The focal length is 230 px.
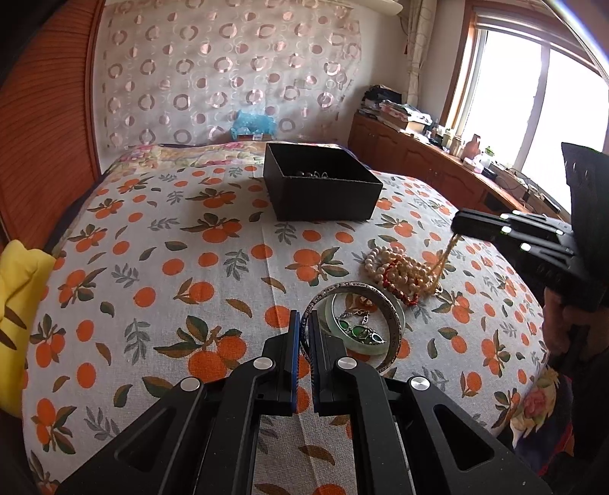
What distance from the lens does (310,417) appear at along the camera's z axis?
0.410 ft

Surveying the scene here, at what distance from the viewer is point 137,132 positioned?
55.45 inches

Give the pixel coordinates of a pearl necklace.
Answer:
[449, 251]

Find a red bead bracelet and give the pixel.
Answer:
[400,295]

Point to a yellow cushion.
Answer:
(19, 289)

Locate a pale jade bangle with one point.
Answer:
(364, 348)

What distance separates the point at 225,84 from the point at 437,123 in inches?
71.70

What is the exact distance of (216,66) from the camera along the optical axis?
130.5 cm

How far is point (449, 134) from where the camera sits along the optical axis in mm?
1400

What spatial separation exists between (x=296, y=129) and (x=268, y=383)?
7.316 ft

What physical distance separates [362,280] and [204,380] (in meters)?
0.164

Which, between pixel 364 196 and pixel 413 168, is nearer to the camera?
pixel 364 196

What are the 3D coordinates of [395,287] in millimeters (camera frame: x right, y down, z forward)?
(84, 26, 203)

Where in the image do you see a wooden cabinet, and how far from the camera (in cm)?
[419,160], 143.0 cm

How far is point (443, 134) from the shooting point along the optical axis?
4.812 ft

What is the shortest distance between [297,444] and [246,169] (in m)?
0.375

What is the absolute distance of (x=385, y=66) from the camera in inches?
64.35

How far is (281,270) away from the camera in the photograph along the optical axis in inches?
8.42

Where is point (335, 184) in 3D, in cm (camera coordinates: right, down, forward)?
(3.5, -8.3, 25.0)

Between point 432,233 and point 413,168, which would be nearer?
point 432,233

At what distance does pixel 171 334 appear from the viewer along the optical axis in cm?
14.7

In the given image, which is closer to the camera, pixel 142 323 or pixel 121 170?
pixel 142 323

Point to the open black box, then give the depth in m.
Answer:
(320, 187), 0.248 m
